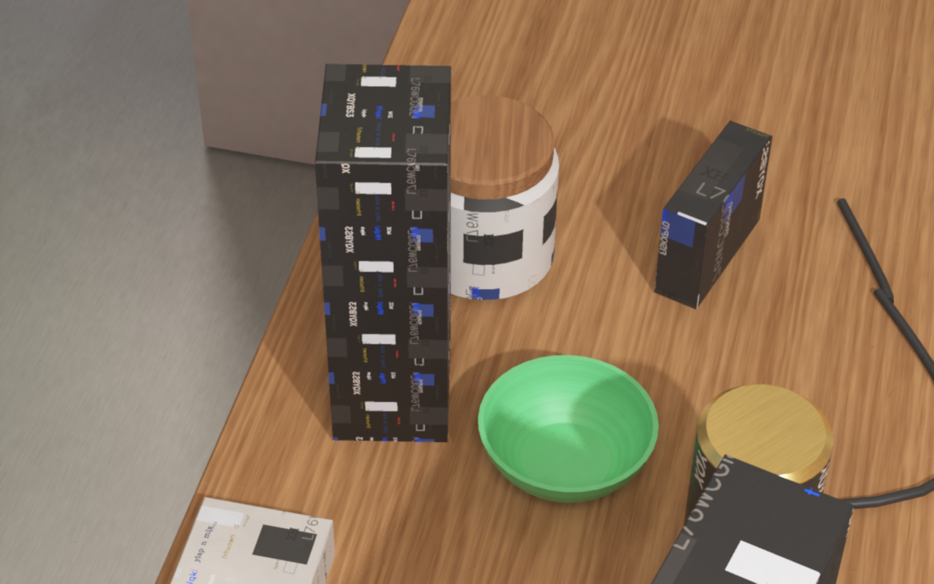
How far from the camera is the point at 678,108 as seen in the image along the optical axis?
1312 mm

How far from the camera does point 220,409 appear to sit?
218.8cm

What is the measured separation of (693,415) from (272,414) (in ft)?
0.79

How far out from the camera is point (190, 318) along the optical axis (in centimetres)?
228.5

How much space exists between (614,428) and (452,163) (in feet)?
0.58

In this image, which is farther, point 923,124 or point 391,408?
point 923,124

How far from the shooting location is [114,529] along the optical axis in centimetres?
206.9

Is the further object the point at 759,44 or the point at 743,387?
the point at 759,44

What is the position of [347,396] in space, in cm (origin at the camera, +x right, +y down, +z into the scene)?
(-6.5, 5.7, 108.0)

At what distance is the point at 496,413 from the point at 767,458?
0.20 m

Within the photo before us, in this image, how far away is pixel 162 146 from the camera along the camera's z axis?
2.50m

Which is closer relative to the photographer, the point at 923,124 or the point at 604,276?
the point at 604,276

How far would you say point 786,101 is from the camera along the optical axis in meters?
1.32

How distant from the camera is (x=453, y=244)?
1.15 meters

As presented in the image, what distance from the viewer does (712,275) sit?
118.4 centimetres

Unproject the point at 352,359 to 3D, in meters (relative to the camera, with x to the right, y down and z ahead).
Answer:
(-0.062, 0.036, 1.059)

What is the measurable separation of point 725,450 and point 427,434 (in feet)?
0.70
